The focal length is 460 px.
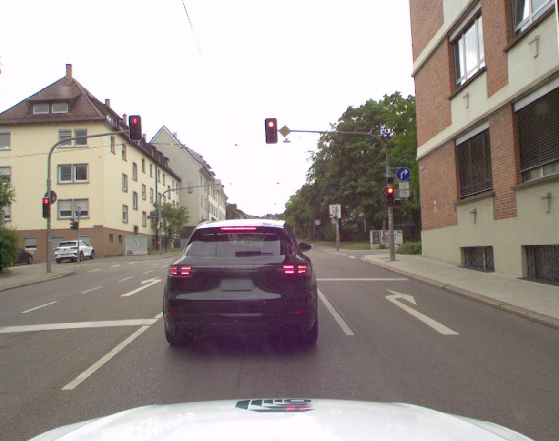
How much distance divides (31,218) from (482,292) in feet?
120

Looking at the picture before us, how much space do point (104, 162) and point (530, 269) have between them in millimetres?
33541

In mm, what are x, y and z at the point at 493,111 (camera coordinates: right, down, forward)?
(6055, -3053, 13326)

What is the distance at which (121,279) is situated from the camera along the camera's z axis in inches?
630

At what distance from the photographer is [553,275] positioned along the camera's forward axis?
10.9 meters

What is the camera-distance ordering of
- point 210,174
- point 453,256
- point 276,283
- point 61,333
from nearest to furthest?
point 276,283 → point 61,333 → point 453,256 → point 210,174

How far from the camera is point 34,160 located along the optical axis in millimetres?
37363

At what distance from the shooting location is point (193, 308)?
539 cm

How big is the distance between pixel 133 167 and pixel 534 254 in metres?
40.1

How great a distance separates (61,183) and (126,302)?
31.3 metres

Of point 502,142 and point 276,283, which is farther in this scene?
point 502,142

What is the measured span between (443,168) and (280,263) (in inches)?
533

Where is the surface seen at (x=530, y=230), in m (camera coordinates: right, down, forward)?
(6.20, 0.24, 11.65)

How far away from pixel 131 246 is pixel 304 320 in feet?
115

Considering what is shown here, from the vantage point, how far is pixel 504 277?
39.4ft

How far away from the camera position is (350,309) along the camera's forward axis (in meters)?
8.64

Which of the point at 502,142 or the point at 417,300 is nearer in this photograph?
the point at 417,300

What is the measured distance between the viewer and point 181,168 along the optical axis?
226 feet

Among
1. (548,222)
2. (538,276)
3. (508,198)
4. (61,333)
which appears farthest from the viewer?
(508,198)

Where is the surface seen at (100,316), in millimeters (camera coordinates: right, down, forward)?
(-3279, 1738, 8319)

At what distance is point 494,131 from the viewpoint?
528 inches

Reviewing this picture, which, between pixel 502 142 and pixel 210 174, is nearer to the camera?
pixel 502 142

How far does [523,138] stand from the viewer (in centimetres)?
1208
